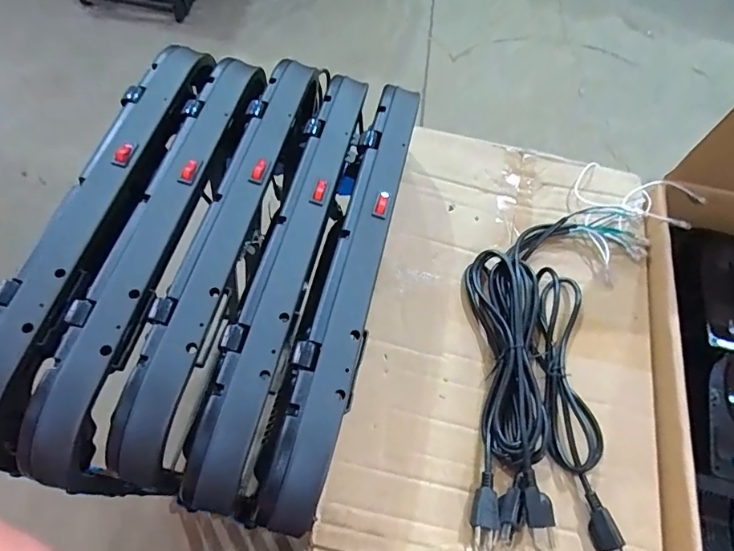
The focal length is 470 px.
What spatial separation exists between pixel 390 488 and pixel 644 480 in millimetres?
258

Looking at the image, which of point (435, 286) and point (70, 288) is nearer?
point (70, 288)

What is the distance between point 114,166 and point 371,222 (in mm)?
253

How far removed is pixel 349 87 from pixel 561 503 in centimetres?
48.4

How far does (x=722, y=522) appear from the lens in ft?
1.78

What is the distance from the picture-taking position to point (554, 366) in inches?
20.43

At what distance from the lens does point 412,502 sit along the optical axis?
0.46 m

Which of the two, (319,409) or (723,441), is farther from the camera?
(723,441)

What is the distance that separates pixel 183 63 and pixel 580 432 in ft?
1.91

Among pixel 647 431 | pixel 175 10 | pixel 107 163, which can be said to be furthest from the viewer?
pixel 175 10

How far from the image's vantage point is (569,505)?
0.47m

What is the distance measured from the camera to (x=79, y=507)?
3.951 feet

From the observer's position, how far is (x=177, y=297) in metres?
0.40

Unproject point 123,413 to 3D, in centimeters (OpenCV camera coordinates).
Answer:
(-19.1, 10.8, 37.2)

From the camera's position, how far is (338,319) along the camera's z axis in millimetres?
390

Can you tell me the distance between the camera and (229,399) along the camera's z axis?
0.37m

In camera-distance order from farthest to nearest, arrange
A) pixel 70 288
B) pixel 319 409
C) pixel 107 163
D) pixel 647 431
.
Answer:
pixel 647 431, pixel 107 163, pixel 70 288, pixel 319 409

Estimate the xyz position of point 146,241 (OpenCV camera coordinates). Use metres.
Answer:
(-0.197, -0.030, 0.423)

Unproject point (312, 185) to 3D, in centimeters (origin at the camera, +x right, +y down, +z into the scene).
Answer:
(-5.2, -8.5, 44.8)

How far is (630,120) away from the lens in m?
2.00

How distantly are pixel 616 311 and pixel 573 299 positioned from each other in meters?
0.05

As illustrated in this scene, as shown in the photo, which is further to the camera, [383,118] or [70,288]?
[383,118]

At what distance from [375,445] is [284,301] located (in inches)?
7.40
